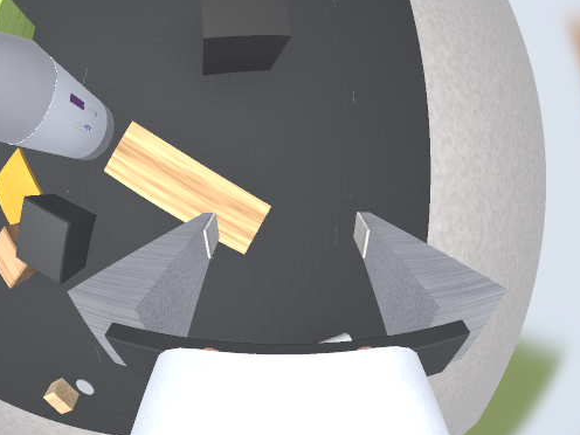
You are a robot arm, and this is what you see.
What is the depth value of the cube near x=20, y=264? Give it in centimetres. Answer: 10.0 cm
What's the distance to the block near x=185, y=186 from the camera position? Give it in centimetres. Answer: 14.9 cm
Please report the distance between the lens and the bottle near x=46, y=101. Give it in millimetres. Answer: 60 mm
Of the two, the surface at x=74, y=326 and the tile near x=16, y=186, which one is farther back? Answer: The surface at x=74, y=326
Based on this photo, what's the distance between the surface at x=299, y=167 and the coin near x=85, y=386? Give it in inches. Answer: 11.6 in
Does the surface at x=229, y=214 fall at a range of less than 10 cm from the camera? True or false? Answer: False
